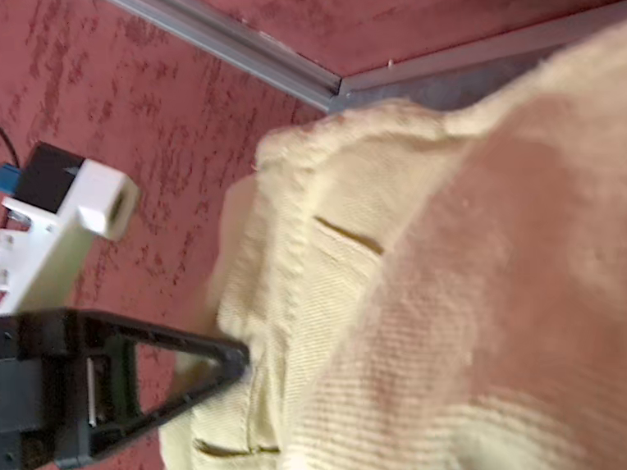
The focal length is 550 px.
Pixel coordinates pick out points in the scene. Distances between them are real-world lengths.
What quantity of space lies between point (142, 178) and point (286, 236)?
421 millimetres

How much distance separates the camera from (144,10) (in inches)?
25.28

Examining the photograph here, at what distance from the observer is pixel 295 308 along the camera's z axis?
0.273 m

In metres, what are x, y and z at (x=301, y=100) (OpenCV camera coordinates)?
(-0.009, -0.159, 0.727)

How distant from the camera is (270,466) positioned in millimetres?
274

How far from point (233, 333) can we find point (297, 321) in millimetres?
42

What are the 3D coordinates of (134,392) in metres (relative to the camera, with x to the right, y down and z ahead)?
(-0.089, 0.076, 0.297)

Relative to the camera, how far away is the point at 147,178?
0.673 metres

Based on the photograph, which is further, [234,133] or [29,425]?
[234,133]

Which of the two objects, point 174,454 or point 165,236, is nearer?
point 174,454

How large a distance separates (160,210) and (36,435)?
1.438 feet

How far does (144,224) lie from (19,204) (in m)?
0.385

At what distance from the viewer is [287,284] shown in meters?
0.282

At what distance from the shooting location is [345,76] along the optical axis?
2.294 feet

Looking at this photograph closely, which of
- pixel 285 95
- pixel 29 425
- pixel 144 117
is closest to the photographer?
pixel 29 425

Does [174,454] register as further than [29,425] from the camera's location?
Yes

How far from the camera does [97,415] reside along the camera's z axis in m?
0.274

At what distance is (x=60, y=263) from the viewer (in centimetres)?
29.7

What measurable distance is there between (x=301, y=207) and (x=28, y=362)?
0.448ft

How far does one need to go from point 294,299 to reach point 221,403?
63 millimetres

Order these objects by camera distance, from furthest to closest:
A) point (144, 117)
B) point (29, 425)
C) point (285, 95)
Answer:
point (285, 95) → point (144, 117) → point (29, 425)

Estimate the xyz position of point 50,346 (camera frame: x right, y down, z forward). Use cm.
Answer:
(-11.4, 4.7, 26.6)

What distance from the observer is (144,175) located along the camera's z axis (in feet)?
2.205
